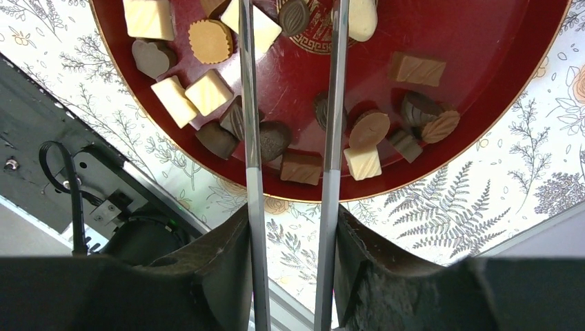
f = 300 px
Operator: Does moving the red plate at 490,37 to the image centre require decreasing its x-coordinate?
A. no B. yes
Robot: B
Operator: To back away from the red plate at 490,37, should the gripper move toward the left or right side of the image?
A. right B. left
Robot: B
